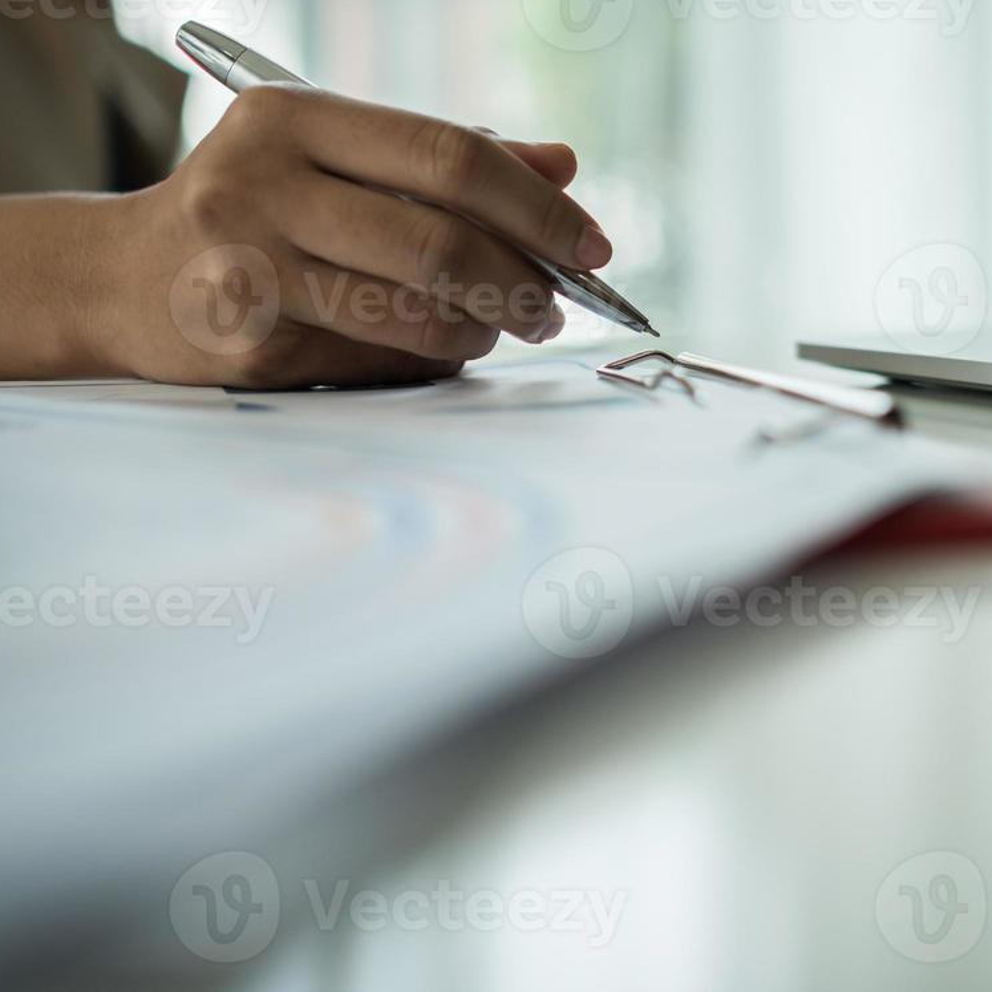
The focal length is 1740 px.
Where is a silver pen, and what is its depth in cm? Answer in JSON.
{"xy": [266, 72], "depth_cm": 39.0}
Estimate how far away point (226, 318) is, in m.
0.345
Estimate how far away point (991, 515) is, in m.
0.235
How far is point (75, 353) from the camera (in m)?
0.373
